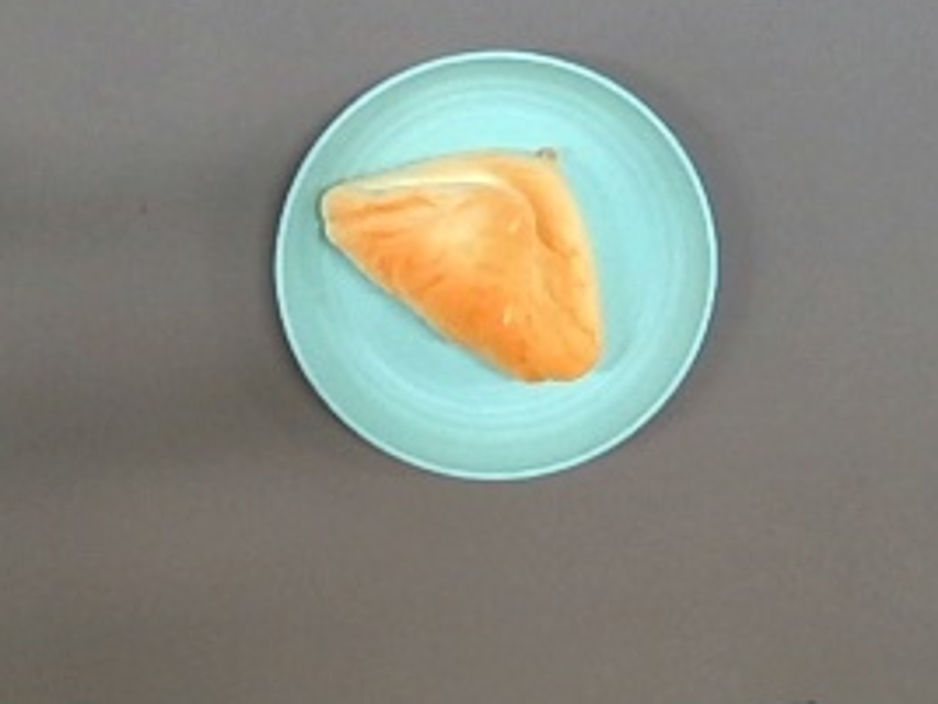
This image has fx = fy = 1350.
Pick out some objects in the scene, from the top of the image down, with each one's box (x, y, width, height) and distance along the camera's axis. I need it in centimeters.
light green plate: [276, 53, 442, 427]; 63.2 cm
triangular bread slice: [318, 151, 284, 231]; 58.4 cm

